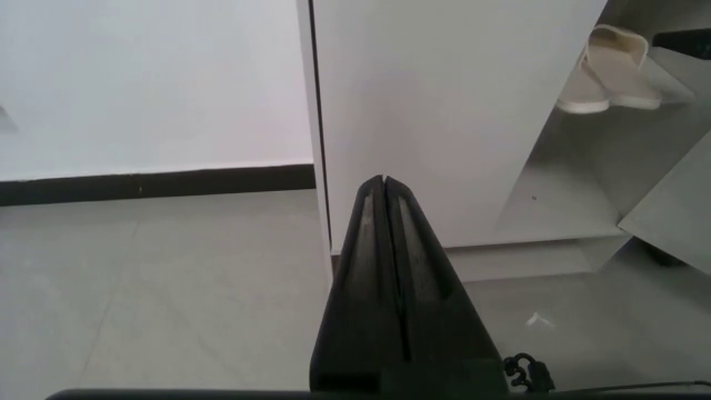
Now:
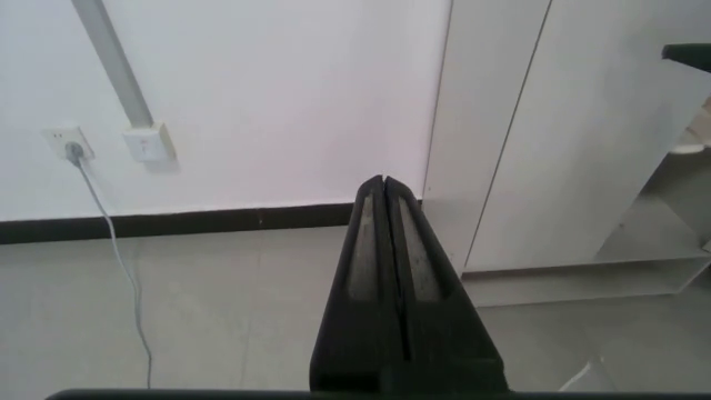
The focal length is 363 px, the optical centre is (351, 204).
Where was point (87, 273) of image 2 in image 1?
out of view
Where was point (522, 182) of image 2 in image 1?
[358, 146]
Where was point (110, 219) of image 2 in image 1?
out of view
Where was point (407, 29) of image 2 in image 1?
out of view
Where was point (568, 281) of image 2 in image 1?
[481, 262]
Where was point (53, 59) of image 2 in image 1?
out of view
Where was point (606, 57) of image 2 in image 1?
out of view
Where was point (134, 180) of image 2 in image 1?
out of view
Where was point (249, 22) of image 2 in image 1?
out of view
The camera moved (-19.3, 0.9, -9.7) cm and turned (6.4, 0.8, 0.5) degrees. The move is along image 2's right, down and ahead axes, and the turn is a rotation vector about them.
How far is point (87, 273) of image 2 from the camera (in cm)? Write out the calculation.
Same point in image 1: out of view, so can't triangulate
Depth ≈ 62.9 cm
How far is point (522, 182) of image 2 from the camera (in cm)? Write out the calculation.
Same point in image 1: (358, 146)
Lens distortion: small
With the camera's turn undone = (358, 146) rotated by (-6.4, -0.8, -0.5) degrees = (353, 187)
Parallax in x = 353 - 522 = -169 px
Pixels from centre = 353 - 351 = 2 px
Depth = (focal length * move right - pixels from centre * move ahead) / parallax = (363 * (-19.3) - 2 * (-9.7)) / (-169) = (-7005.9 - (-19.4)) / (-169) = -6986.5 / (-169) = 41.3 cm
